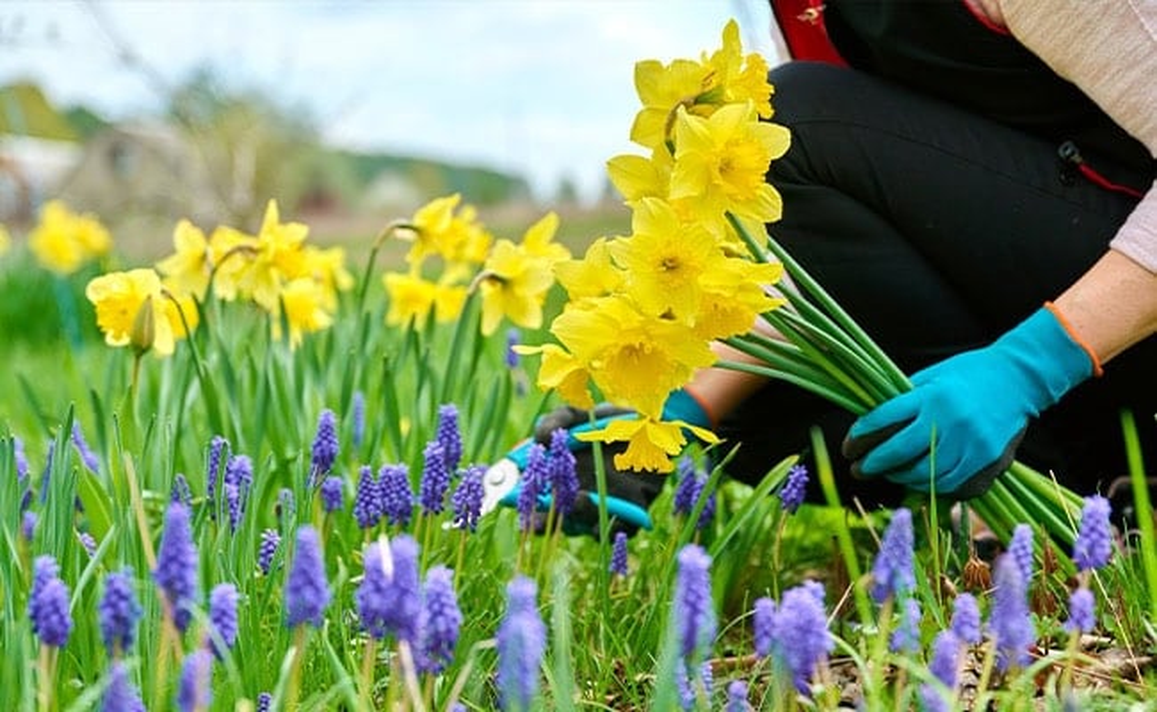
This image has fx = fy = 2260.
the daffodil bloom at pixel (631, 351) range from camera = 1.39m
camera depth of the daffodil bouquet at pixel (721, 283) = 1.36m
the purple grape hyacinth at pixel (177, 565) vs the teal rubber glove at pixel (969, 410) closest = the purple grape hyacinth
